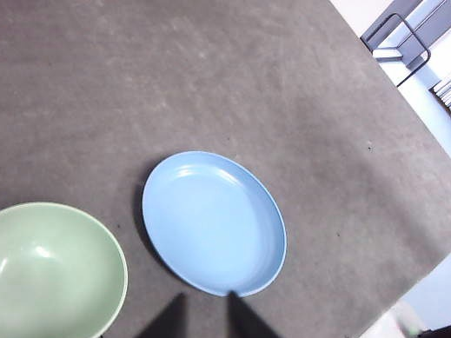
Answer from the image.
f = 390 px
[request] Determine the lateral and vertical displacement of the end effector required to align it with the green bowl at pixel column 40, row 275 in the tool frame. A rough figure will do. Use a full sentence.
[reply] It's 0.16 m to the left and 0.12 m down in the gripper's frame.
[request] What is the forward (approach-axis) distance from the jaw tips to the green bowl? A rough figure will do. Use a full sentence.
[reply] For the fingertips to be even with the green bowl, the arm must advance 0.23 m.
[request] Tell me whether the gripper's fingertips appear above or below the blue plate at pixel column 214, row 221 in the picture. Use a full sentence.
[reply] In the picture, the gripper's fingertips are below the blue plate at pixel column 214, row 221.
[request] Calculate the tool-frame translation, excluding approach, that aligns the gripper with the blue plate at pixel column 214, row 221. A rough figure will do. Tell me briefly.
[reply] Go 0.01 m to the right and 0.12 m down.
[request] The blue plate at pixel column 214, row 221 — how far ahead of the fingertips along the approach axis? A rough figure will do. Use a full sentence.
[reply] The gripper's remaining advance to be level with the blue plate is 0.36 m.
